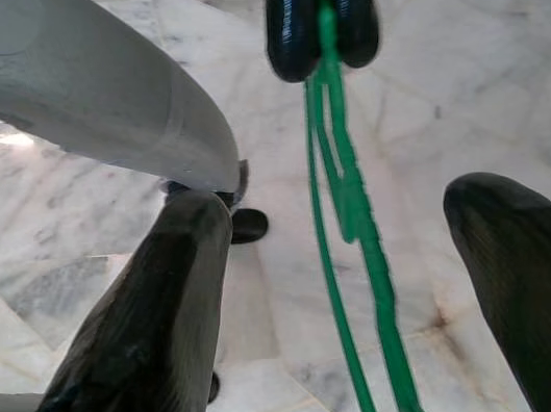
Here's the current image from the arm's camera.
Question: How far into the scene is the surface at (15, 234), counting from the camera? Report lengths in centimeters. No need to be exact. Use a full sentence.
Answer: Looking through the camera, the surface at (15, 234) is about 85 centimeters away.

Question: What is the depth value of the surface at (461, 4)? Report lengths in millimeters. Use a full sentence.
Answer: The estimated depth of the surface at (461, 4) from the camera is 1015 millimeters.

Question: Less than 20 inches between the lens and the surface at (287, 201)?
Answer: No.

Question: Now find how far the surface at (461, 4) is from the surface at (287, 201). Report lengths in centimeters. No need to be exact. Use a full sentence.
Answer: The real-world distance between the surface at (287, 201) and the surface at (461, 4) is approximately 68 centimeters.

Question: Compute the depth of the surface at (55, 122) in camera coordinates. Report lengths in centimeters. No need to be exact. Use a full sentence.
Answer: The surface at (55, 122) lies at roughly 25 centimeters from the camera.

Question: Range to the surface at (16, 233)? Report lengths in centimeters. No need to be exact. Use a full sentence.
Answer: The surface at (16, 233) appears at a camera distance of 85 centimeters.

